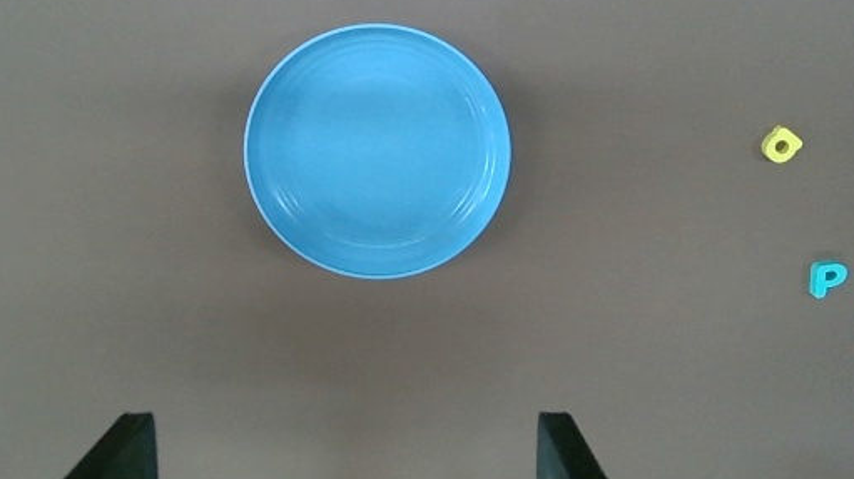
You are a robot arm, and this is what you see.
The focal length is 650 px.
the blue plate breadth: 19.6 centimeters
